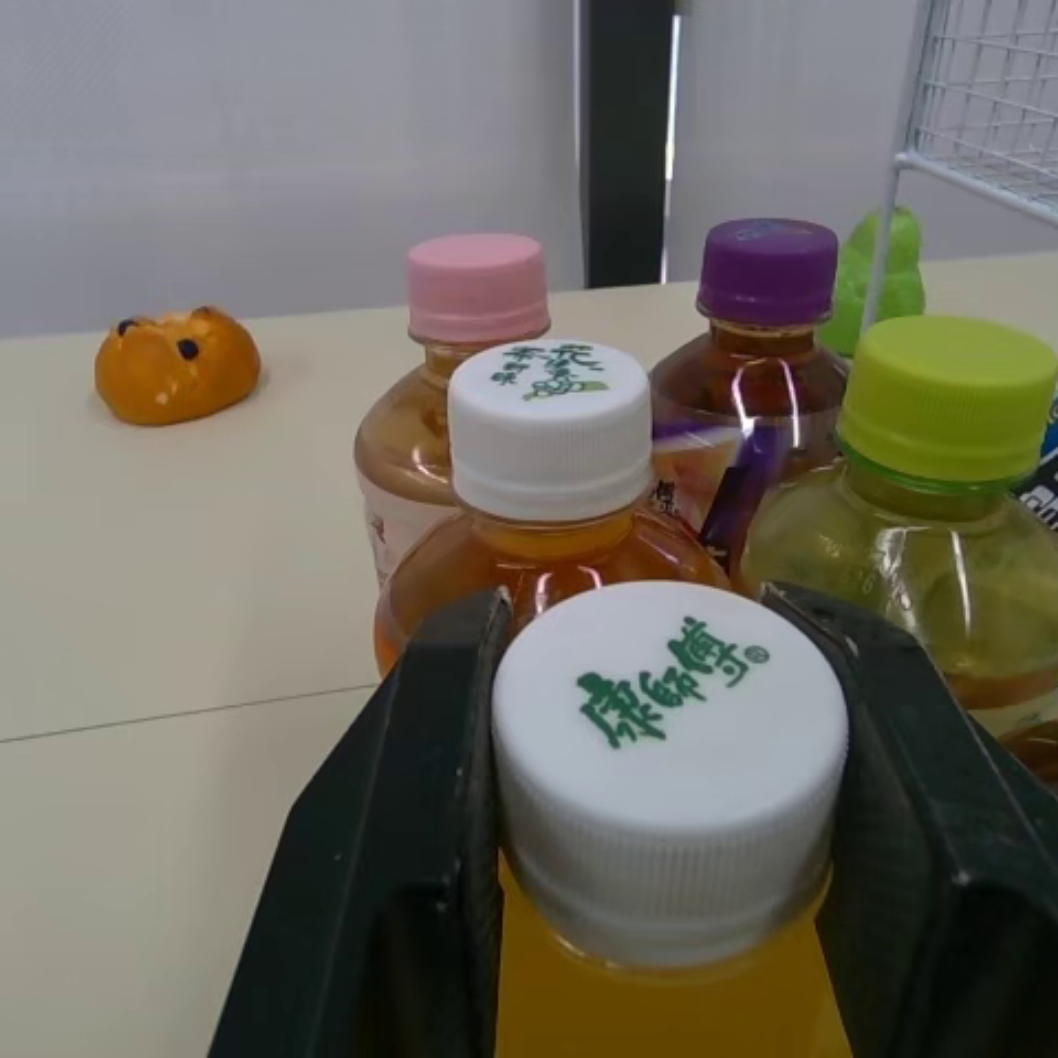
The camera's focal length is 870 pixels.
Q: When shrinking the frame from the left edge only, which survives the crop longest, the white cap near [671, 810] or the green pear-shaped toy?
A: the green pear-shaped toy
Q: Moving sideways, through which edge could the green pear-shaped toy leave the frame after the shorter trip: right or left?
A: right
Q: If you set aside whichever of the white cap near [671, 810] and the green pear-shaped toy is farther from the camera, is the white cap near [671, 810] what remains?
A: yes
Q: If a sheet slid horizontally across the camera's lens and covered the pink-cap bottle near [474, 285] before the white cap near [671, 810], which side did it come in from, right or left?
A: left
Q: By the rule that equal-sized things look smaller with distance, which of two equal-sized objects at these positions would seem largest, the white cap near [671, 810] or the pink-cap bottle near [474, 285]?
A: the white cap
Q: If fog creeps into the image from the bottom edge, which of the green pear-shaped toy or the white cap near [671, 810] is swallowed first?
A: the white cap
